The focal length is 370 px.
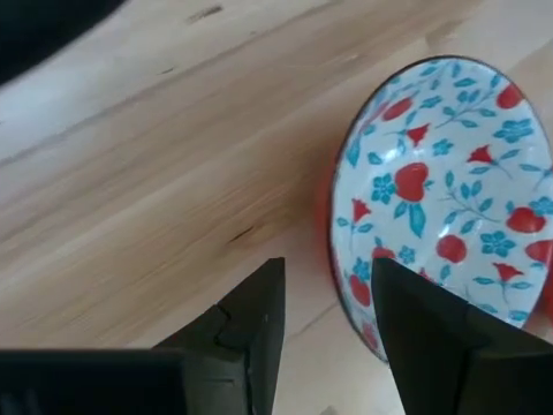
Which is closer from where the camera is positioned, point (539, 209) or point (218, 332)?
point (218, 332)

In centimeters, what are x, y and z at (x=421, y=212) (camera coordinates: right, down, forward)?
(7.3, 0.3, 18.5)

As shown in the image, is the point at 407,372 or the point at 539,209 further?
the point at 539,209

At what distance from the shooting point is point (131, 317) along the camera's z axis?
145mm

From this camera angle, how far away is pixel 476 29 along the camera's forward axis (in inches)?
8.31

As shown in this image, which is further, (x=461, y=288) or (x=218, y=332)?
(x=461, y=288)

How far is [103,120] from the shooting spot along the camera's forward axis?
138 mm

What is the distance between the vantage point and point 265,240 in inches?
6.49

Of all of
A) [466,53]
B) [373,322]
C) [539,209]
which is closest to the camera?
[373,322]

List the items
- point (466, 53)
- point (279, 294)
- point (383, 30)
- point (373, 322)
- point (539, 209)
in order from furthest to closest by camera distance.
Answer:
point (466, 53)
point (383, 30)
point (539, 209)
point (373, 322)
point (279, 294)

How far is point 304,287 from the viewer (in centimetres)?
17.4

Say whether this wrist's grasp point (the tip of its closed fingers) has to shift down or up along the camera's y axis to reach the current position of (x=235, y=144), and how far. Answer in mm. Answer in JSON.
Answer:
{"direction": "up", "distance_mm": 46}

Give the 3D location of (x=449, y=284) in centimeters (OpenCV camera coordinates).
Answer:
(8.5, 3.7, 17.7)

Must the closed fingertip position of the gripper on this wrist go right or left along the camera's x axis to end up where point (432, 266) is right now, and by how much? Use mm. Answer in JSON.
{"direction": "right", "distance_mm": 62}

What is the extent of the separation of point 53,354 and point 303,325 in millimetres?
148

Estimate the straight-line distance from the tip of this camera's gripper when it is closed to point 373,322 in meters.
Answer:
0.040

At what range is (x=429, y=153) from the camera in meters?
0.177

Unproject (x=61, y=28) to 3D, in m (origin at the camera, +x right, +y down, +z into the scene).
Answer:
(-0.073, -0.061, 0.132)

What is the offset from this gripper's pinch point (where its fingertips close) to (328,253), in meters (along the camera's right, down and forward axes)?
(0.000, -0.006, 0.006)

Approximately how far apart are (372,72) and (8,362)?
0.603ft

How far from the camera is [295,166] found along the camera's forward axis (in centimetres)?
16.9

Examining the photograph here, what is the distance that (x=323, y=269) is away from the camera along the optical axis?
6.97 inches

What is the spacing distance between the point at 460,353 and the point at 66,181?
5.20 inches

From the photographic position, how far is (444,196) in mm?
184

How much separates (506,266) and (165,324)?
0.153 meters

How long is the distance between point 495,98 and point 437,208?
0.195 feet

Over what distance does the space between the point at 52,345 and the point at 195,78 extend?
4.37 inches
